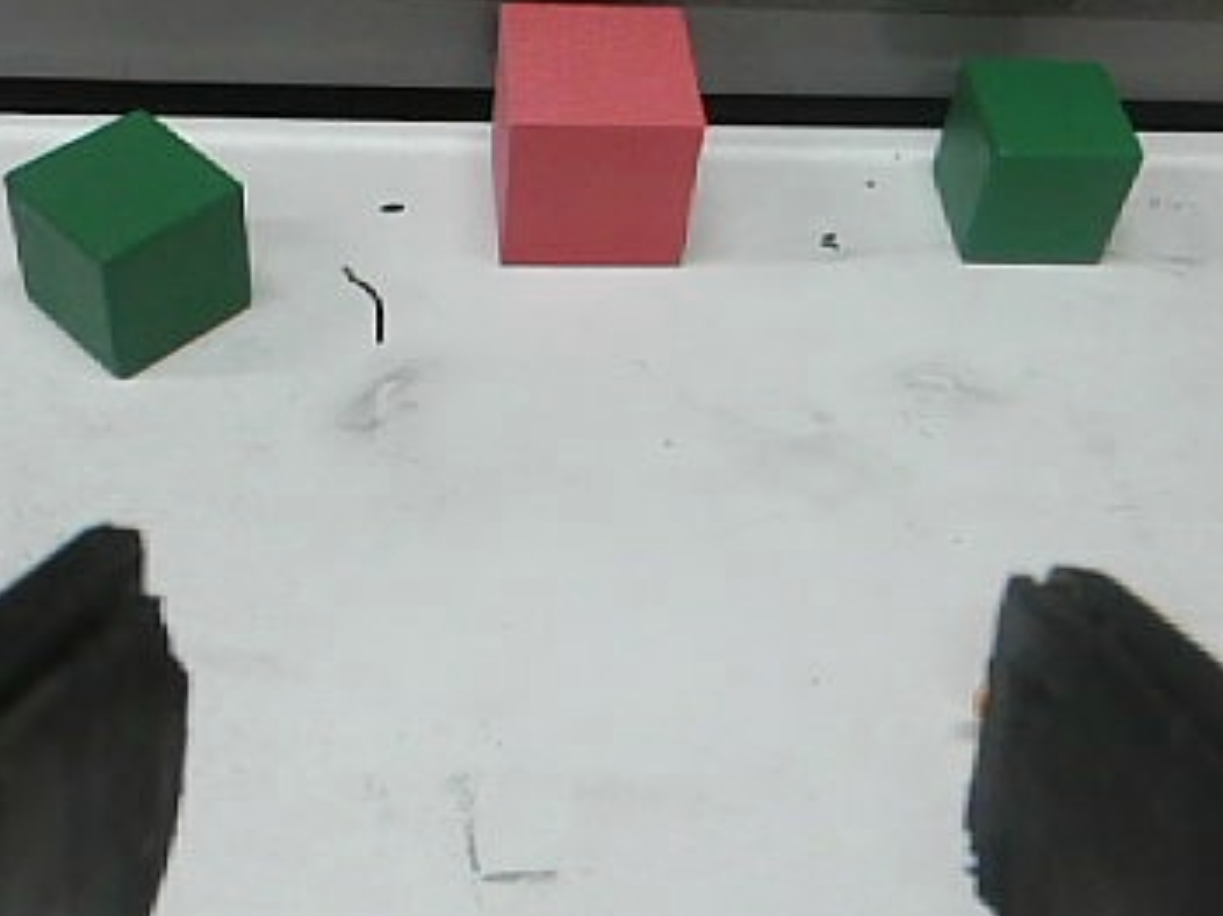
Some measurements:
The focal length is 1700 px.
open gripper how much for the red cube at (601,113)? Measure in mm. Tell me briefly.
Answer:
Width-wise, the red cube at (601,113) comes in at 63 mm.
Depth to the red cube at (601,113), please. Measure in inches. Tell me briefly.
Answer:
The z-distance from the camera to the red cube at (601,113) is 20.1 in.
